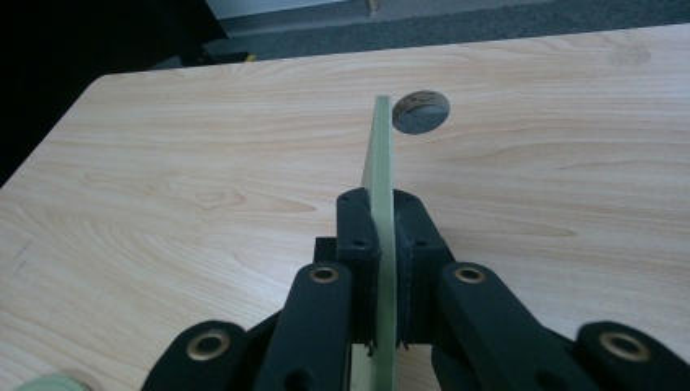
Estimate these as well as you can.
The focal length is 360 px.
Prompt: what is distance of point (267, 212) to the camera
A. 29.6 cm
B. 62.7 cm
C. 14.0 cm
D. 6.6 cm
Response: A.

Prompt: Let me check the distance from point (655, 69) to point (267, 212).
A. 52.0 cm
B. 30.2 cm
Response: B.

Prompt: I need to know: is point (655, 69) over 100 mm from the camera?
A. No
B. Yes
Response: B.

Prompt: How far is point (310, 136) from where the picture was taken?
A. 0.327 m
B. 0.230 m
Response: A.

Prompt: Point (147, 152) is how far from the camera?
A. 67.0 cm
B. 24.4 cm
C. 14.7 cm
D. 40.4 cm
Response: D.

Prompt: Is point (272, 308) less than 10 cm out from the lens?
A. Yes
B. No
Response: B.

